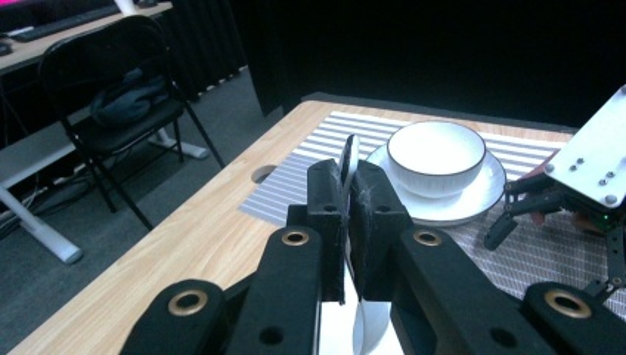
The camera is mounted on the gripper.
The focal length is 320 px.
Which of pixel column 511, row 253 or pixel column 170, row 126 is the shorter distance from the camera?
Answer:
pixel column 511, row 253
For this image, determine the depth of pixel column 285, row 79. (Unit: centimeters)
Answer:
153.0 cm
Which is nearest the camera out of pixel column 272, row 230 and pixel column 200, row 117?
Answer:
pixel column 272, row 230
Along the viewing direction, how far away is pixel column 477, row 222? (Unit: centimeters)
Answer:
38.4 cm
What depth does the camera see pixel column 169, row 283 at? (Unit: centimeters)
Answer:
39.5 cm
